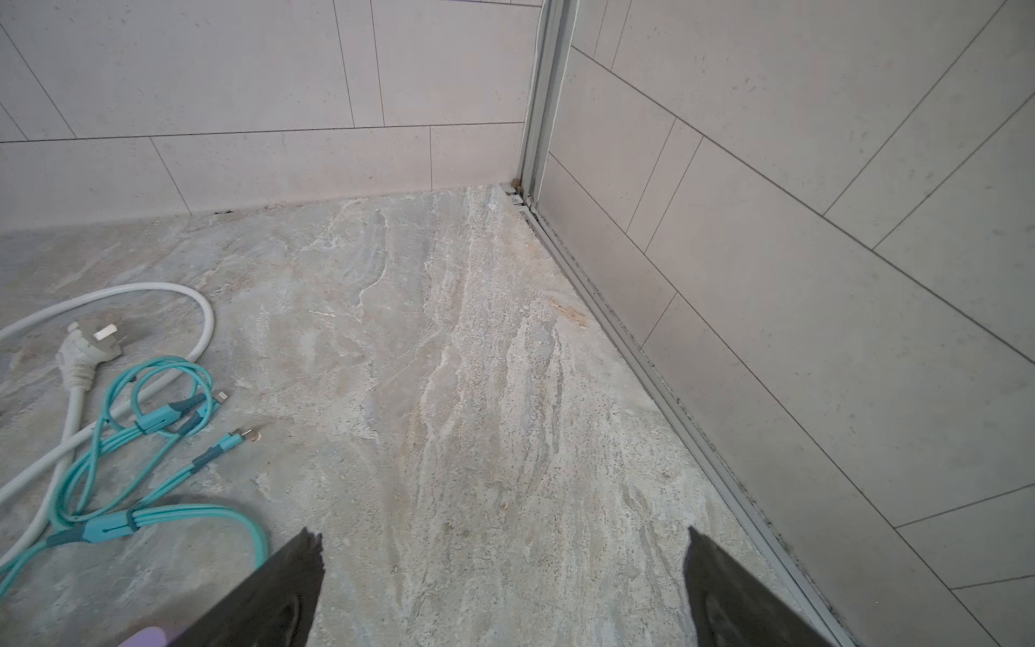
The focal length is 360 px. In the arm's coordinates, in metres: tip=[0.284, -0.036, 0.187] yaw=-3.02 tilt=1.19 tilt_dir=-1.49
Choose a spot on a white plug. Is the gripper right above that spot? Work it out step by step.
White plug: pixel (88, 346)
Spot straight below the gripper: (468, 635)
Offset right in the image ≈ -0.310 m
Offset up in the image ≈ 0.171 m
Image right, in the arm's axes = (cos(yaw), sin(yaw)) = (cos(-3.02), sin(-3.02)) = (-0.993, -0.121)
Image up, in the arm's axes = (-sin(yaw), cos(yaw)) = (0.121, -0.993)
Move = offset right * image right + offset up * image up = -0.310 * (-0.993, -0.121) + 0.171 * (0.121, -0.993) = (0.329, -0.132) m
Goal = tip + move = (0.284, -0.036) + (0.329, -0.132) = (0.613, -0.168) m
Length of the move = sqrt(0.329^2 + (-0.132)^2) = 0.354 m
Lined up (within 0.02 m)? 0.354 >= 0.02, so no
